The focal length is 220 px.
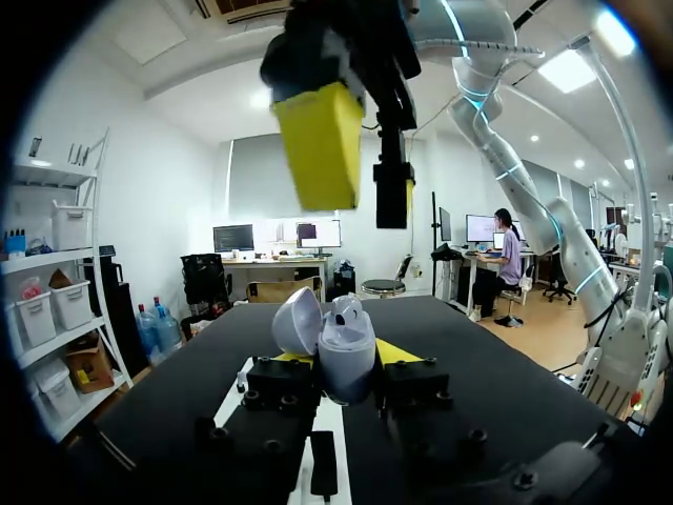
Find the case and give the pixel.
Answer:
(338, 342)

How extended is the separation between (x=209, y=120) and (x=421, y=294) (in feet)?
12.157

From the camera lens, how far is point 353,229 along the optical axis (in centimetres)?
292.9

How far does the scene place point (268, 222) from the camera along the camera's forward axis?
2.832 meters

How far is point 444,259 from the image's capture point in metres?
2.171

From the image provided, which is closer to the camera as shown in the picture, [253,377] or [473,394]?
[253,377]

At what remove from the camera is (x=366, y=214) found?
2.929 meters

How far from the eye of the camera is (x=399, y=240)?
2.977 metres

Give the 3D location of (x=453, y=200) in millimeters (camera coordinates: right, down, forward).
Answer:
(1534, -811, 2850)

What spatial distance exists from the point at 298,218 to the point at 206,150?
175.8 cm

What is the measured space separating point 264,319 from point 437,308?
1.606ft

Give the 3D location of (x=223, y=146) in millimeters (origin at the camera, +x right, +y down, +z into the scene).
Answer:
(-1895, -1691, 2715)

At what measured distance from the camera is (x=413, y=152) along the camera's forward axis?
2922 millimetres

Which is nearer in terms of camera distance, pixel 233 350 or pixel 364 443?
pixel 364 443

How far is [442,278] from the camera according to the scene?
2.800 meters

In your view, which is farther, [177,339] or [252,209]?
[252,209]

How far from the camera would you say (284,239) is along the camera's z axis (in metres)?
2.855

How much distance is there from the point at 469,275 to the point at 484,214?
126.1 cm
